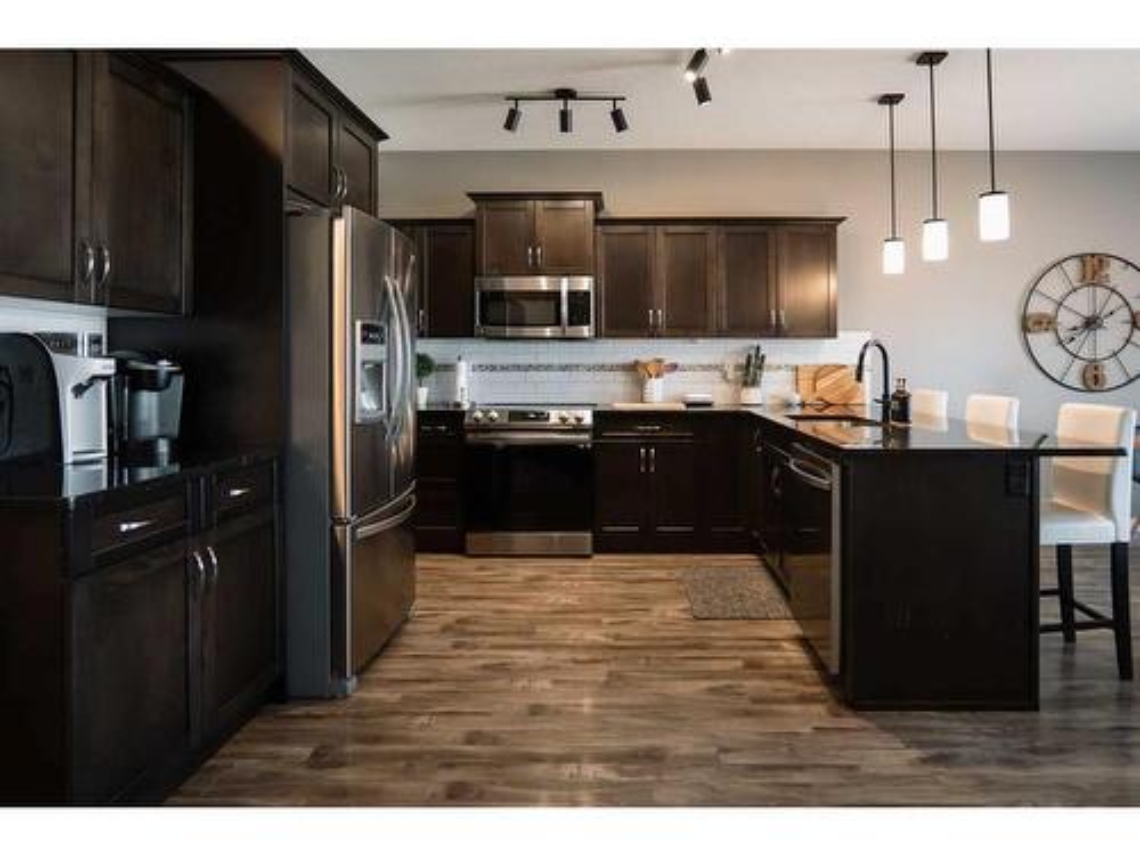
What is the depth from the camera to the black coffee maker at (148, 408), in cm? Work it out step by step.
Edge pixels: (148, 354), (148, 462)
Real span parallel to the image plane ≈ 34.7 cm
Span in the image = 462 − 354 = 108 px
Focal length ≈ 930 px
Distance from the camera = focal length × real span / span in the image = 930 × 34.7 / 108 = 298.8 cm
